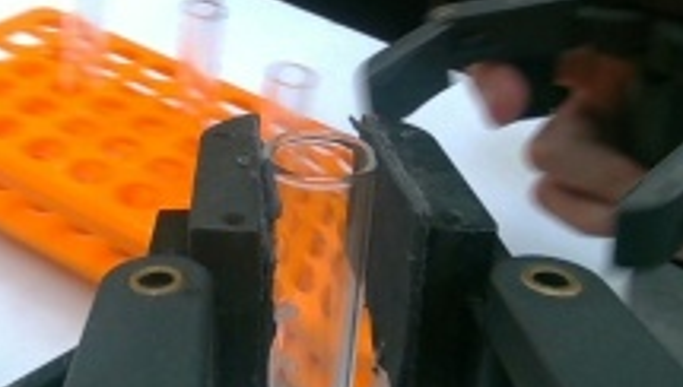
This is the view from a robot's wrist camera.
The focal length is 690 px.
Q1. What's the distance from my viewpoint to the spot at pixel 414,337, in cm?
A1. 8.5 centimeters

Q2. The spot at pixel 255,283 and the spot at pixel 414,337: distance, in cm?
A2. 2.0 centimeters

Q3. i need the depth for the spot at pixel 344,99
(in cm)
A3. 45.9 centimeters

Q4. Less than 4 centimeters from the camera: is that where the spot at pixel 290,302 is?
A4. nope

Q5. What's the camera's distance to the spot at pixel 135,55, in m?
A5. 0.344 meters

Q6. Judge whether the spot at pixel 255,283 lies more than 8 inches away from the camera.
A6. nope

